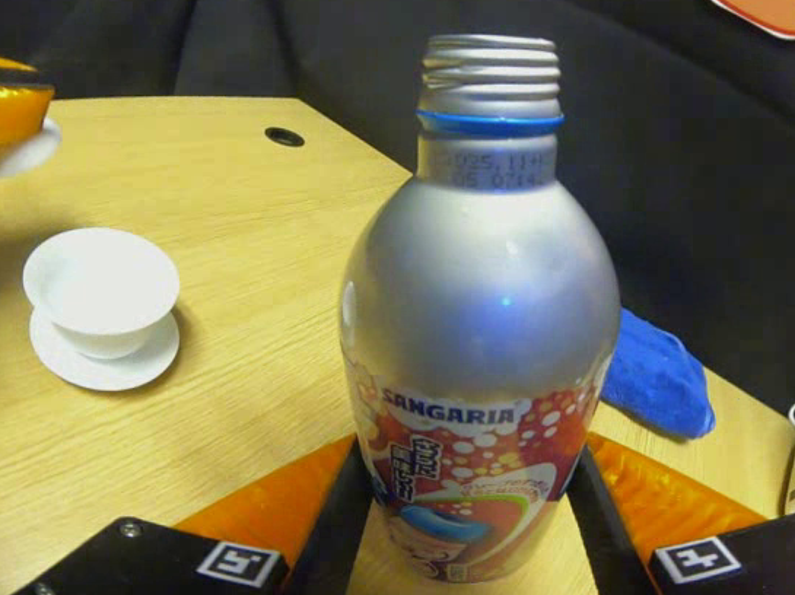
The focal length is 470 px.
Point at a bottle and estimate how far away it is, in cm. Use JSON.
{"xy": [482, 301], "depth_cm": 7.6}
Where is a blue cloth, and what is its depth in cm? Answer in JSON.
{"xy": [664, 410], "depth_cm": 33.9}
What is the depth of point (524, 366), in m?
0.077
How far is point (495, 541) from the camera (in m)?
0.105
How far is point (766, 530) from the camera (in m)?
0.063
